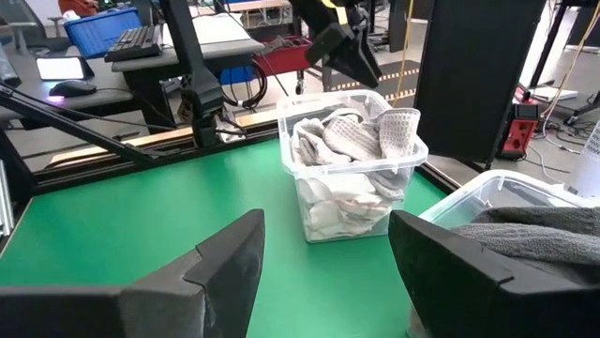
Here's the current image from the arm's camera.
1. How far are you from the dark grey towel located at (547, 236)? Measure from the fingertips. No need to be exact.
229 mm
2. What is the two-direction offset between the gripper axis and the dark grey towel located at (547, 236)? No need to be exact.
184 mm to the right, then 78 mm down
